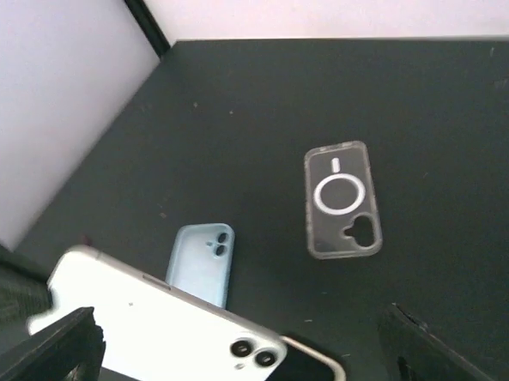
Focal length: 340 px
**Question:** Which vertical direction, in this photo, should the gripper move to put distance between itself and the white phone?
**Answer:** Up.

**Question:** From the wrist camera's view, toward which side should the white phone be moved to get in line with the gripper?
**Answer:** Right.

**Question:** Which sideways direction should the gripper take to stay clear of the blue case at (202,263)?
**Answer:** Right.

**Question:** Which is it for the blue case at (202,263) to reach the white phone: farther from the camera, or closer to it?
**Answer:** Closer.

